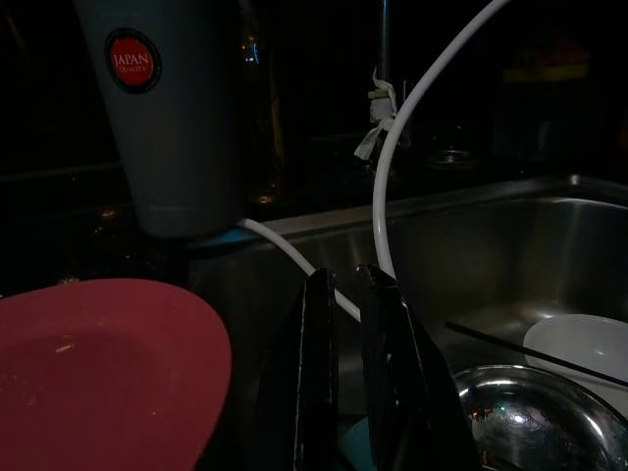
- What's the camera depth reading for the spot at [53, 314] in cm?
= 25.4
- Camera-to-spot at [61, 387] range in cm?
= 20.7
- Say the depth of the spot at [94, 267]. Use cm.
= 33.7
